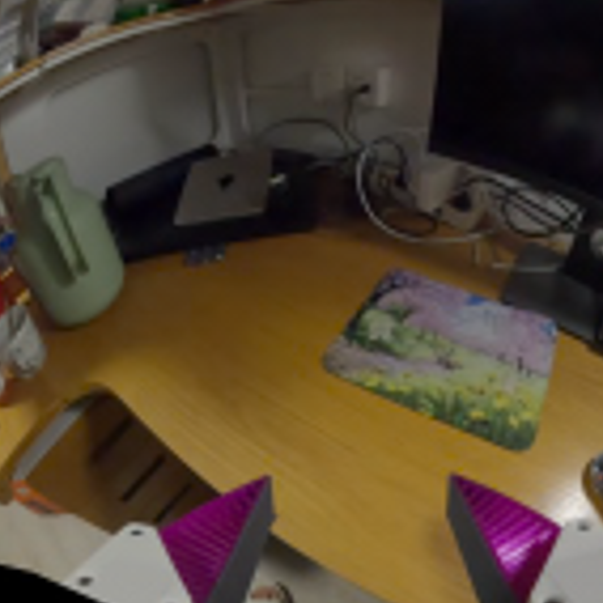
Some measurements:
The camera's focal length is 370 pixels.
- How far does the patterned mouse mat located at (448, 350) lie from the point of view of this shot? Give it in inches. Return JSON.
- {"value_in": 17.1}
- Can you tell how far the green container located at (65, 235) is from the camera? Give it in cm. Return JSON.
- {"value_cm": 40.9}
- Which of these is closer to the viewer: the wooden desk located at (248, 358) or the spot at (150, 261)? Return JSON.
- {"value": "wooden desk located at (248, 358)"}
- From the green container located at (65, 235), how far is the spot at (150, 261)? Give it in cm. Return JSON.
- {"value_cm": 24.8}
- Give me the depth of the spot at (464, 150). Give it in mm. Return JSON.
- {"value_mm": 414}
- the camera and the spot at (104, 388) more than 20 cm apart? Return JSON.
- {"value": true}
